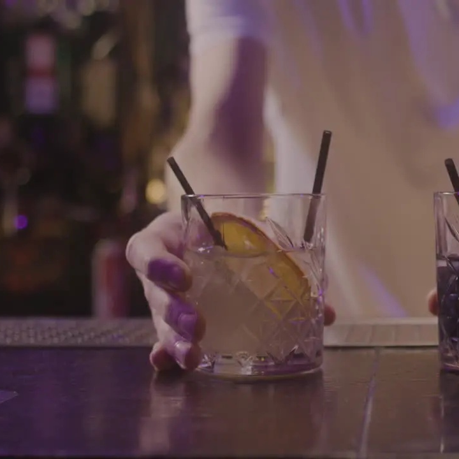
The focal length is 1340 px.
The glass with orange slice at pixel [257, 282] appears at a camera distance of 29.2 inches.
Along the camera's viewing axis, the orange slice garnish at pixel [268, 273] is 29.2 inches out.
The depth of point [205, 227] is 29.6 inches.
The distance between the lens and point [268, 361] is 29.2 inches.
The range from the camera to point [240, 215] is 29.4 inches.
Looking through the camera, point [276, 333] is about 29.2 inches away.
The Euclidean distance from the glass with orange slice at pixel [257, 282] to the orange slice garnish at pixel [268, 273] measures 0.3 inches.
